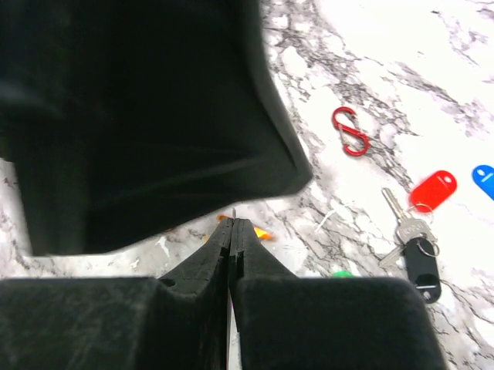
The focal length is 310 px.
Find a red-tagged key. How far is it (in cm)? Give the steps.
Location: (440, 185)
Edges: (424, 181), (442, 202)
Apparent span = sqrt((442 - 424)^2 + (202 - 181)^2) = 28 px
True span ≈ 2.2 cm
Distance from the camera = focal length * true span / apparent span = 310 * 2.2 / 28 = 24.4 cm
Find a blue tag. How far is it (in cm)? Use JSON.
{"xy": [482, 175], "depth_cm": 25.7}
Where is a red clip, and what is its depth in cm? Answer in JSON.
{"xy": [357, 134], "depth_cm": 26.8}
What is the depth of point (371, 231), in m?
0.24
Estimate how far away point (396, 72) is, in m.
0.30
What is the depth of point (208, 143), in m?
0.08
